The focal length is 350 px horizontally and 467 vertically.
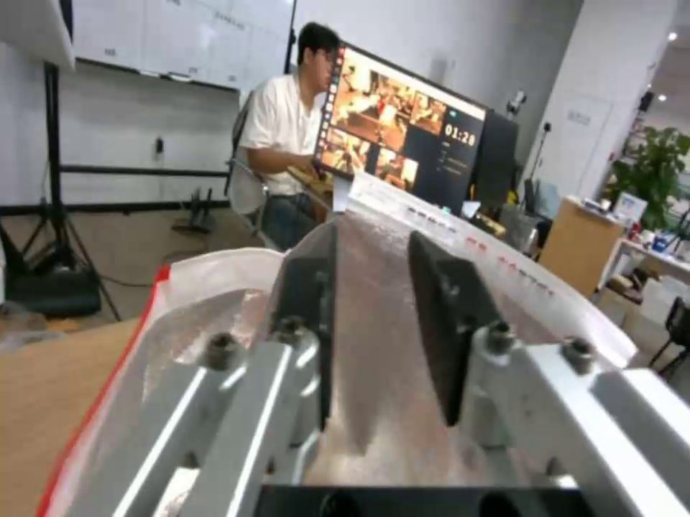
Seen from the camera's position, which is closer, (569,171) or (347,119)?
(347,119)

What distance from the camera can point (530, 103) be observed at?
5683 millimetres

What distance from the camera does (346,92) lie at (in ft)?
4.362

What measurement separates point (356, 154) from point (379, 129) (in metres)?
0.115

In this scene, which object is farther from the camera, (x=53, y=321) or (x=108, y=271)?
(x=108, y=271)

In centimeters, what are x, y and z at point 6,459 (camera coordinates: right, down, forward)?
(-38.0, 16.8, 38.5)

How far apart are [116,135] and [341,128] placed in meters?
1.911

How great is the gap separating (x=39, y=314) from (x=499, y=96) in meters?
5.893

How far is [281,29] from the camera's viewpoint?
9.639 ft

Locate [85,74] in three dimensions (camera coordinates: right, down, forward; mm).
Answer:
(-1626, -873, 2147)

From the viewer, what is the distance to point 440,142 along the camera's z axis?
54.21 inches

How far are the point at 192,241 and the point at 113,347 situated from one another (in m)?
2.165

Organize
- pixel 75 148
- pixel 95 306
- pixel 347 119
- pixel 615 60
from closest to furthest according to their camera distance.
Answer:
pixel 347 119
pixel 95 306
pixel 75 148
pixel 615 60

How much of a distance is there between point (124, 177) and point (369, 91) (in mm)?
2037

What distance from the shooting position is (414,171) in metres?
1.386

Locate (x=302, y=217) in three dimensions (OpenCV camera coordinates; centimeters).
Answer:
(-22.0, -17.0, 183.0)

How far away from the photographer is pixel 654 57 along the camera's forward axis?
14.929ft

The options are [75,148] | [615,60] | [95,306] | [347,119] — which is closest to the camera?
[347,119]

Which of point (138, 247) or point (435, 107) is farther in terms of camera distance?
point (138, 247)

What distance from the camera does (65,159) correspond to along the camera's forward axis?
7.283 ft

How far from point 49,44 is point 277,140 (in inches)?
36.95

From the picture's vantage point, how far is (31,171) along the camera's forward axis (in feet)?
6.812

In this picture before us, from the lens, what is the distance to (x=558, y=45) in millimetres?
5586
